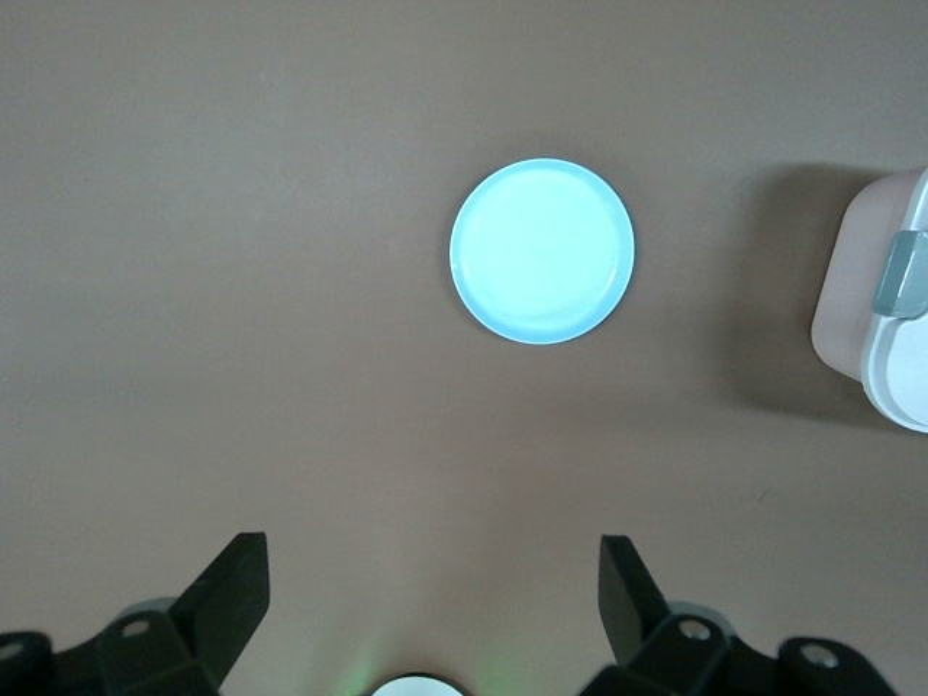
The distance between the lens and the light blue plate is 579mm.
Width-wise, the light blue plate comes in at 187mm.
